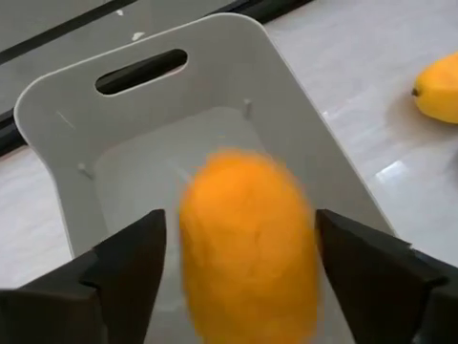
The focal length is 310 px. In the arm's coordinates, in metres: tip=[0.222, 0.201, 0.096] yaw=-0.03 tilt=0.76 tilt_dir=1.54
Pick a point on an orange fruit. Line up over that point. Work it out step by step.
Orange fruit: at (250, 246)
Spot straight below the gripper: (241, 229)
Offset right in the image ~ 0.003 m
Offset up in the image ~ -0.006 m
Image right, in the arm's axes = (cos(yaw), sin(yaw)) = (cos(-0.03), sin(-0.03)) = (1.000, -0.030)
Image up, in the arm's axes = (-sin(yaw), cos(yaw)) = (0.030, 1.000)
Move = offset right * image right + offset up * image up = 0.003 * (1.000, -0.030) + (-0.006) * (0.030, 1.000) = (0.003, -0.006) m
New position = tip + move = (0.222, 0.201) + (0.003, -0.006) = (0.225, 0.195) m
Length of the move = sqrt(0.003**2 + (-0.006)**2) = 0.007 m
Lined up to begin with (within 0.02 m)? 0.007 < 0.02, so yes
